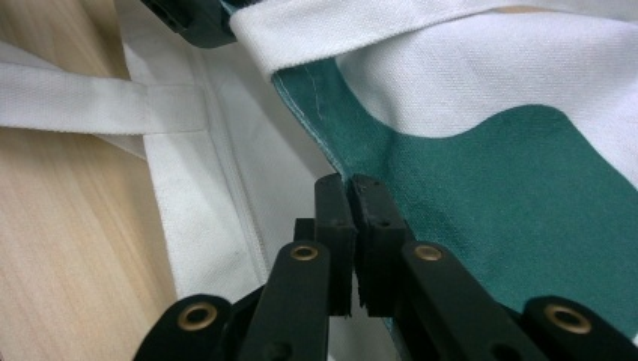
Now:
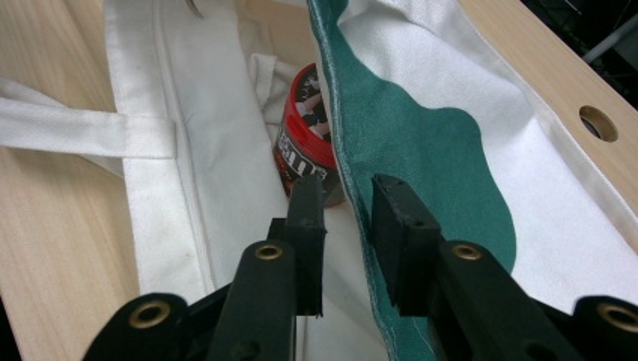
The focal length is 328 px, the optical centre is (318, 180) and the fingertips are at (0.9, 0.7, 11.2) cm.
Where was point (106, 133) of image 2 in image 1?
[120, 104]
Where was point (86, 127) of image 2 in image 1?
[95, 97]
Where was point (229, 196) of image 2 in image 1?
[280, 172]
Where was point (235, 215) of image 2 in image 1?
[289, 199]
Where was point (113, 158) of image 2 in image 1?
[131, 136]
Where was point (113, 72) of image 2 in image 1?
[125, 39]
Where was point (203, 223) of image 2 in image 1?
[253, 210]
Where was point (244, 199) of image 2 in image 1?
[297, 178]
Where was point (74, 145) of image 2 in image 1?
[80, 120]
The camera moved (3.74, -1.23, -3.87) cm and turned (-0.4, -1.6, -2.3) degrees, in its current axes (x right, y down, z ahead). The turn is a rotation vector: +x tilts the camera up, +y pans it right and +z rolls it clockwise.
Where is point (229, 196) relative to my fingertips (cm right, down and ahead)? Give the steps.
In image 1: (280, 172)
Lens distortion: small
With the camera's turn undone = (280, 172) rotated by (0.4, 1.6, 2.3) degrees = (290, 168)
Shift in x = 290 − 229 = 61 px
Pixels from centre = 290 − 318 = -28 px
Depth = (focal length × move right − pixels from centre × move ahead) ÷ shift = (328 × 3.74 − (-28) × (-3.87)) ÷ 61 = (1226.72 − 108.36) ÷ 61 = 1118.36 ÷ 61 = 18.3 cm
Right of the camera = (x − centre x) × depth ÷ focal length = (229 − 318) × 18.3 ÷ 328 = -5.0 cm
Down from the camera = (y − centre y) × depth ÷ focal length = (196 − 180) × 18.3 ÷ 328 = 0.9 cm
Offset = (right, down, depth) − fingertips = (-5.0, 0.9, 18.3) − (0.9, 0.7, 11.2) = (-5.9, 0.2, 7.1) cm
Between the fingers? no
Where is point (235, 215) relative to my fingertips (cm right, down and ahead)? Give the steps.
In image 1: (289, 199)
Lens distortion: small
With the camera's turn undone = (289, 199) rotated by (0.4, 1.6, 2.3) degrees = (298, 196)
Shift in x = 298 − 235 = 63 px
Pixels from centre = 298 − 318 = -20 px
Depth = (focal length × move right − pixels from centre × move ahead) ÷ shift = (328 × 3.74 − (-20) × (-3.87)) ÷ 63 = (1226.72 − 77.4) ÷ 63 = 1149.32 ÷ 63 = 18.2 cm
Right of the camera = (x − centre x) × depth ÷ focal length = (235 − 318) × 18.2 ÷ 328 = -4.6 cm
Down from the camera = (y − centre y) × depth ÷ focal length = (215 − 180) × 18.2 ÷ 328 = 1.9 cm
Offset = (right, down, depth) − fingertips = (-4.6, 1.9, 18.2) − (0.9, 0.7, 11.2) = (-5.5, 1.2, 7.0) cm
Between the fingers? no
